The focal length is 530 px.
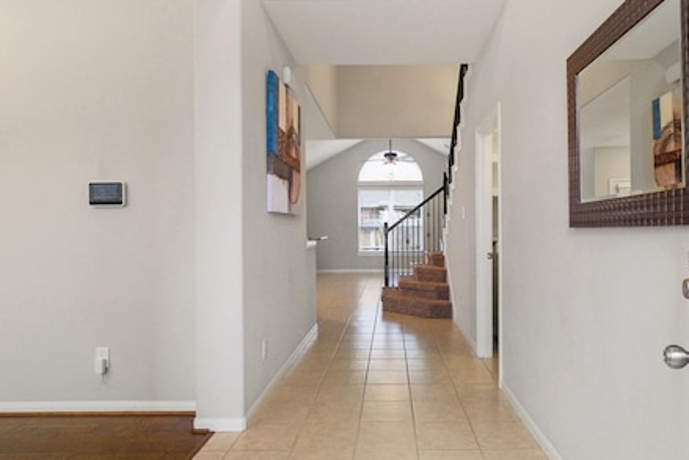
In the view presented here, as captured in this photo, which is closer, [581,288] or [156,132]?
[581,288]

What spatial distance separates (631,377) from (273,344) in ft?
8.24

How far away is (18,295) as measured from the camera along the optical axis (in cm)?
333

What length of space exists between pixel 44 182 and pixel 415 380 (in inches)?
106

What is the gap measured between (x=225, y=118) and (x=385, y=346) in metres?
2.80

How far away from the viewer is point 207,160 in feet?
9.47

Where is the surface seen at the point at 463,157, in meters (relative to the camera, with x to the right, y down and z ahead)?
(1.21, -0.73, 5.21)

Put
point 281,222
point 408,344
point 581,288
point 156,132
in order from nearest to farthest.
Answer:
1. point 581,288
2. point 156,132
3. point 281,222
4. point 408,344

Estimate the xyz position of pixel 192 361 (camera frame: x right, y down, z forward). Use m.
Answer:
(-0.90, 0.79, 3.27)

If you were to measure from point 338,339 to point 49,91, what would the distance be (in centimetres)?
318

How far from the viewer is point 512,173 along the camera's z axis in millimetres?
3082

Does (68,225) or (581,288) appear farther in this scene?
(68,225)

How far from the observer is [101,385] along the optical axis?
332 cm

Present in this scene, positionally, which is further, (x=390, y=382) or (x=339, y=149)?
(x=339, y=149)

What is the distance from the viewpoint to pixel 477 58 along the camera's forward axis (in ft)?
13.8

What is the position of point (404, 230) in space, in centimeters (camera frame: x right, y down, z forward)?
(135, 0, 1169)

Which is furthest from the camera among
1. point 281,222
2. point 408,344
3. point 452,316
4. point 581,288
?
point 452,316

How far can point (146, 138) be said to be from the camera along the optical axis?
3237 mm

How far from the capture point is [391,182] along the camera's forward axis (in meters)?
12.6

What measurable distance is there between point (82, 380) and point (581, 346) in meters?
2.85

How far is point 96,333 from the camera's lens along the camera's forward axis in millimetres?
3306

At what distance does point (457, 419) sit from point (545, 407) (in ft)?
2.07

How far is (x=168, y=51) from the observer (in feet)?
10.6
